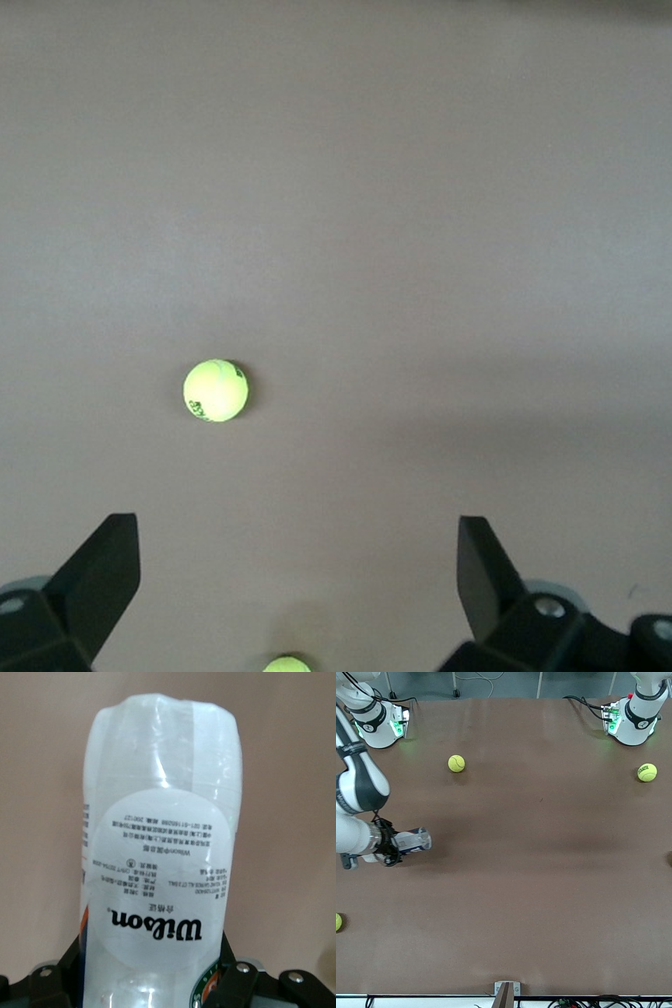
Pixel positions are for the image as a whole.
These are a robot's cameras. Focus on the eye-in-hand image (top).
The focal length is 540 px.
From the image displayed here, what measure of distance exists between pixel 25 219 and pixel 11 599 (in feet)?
2.012

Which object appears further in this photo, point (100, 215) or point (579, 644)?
point (100, 215)

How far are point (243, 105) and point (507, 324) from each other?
0.387 metres

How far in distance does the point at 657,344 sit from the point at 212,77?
589mm

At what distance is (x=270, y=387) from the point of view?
0.624 m

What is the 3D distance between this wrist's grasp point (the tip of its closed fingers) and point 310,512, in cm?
49.1

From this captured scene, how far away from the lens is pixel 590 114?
61.1cm

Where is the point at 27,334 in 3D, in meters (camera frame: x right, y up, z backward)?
(-0.355, 0.002, -0.618)

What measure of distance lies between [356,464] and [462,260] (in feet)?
0.864

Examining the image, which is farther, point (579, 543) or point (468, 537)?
point (579, 543)

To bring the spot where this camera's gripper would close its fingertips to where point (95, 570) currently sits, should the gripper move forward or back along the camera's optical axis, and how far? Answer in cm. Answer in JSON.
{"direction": "back", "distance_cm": 4.1}

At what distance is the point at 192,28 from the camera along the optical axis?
601 mm

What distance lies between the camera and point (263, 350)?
622 millimetres

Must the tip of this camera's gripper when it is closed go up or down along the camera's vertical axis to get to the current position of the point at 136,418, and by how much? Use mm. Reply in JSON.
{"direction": "down", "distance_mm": 33}

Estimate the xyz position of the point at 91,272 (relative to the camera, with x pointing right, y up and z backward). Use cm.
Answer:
(-27.9, 7.2, -61.5)

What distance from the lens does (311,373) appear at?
2.046 feet

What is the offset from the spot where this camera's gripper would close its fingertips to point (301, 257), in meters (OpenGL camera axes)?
(-0.027, 0.153, -0.453)

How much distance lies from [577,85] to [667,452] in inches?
17.16

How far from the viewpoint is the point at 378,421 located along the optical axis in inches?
24.70

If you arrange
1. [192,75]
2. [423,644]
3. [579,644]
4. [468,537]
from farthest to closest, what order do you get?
[423,644] > [192,75] > [468,537] > [579,644]

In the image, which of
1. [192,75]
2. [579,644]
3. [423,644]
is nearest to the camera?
[579,644]

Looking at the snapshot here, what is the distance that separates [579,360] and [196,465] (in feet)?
1.507

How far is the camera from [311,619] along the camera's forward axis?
640mm

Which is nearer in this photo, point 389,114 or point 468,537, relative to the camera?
point 468,537

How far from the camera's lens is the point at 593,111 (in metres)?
0.611

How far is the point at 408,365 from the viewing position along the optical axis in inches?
24.58

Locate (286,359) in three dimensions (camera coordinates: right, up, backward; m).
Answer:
(-0.057, -0.027, -0.623)
